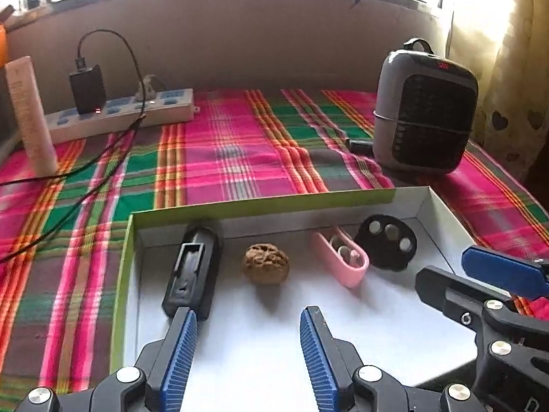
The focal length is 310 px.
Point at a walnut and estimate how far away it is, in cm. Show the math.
Position in the image: (265, 263)
Opposite edges: (242, 262), (289, 265)
Span in pixels = √((289 - 242)² + (265 - 262)²) = 47 px
Physical span ≈ 3.0 cm
Distance = focal length × physical span / span in pixels = 310 × 3.0 / 47 = 19.8 cm
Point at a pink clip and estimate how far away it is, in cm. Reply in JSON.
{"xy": [340, 257], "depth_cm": 19.6}
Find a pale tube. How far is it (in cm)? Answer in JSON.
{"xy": [31, 117], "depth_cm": 25.6}
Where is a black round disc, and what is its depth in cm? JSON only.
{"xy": [388, 241], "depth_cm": 20.4}
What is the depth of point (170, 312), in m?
0.176
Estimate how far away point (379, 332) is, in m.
0.175
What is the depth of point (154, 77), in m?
0.421
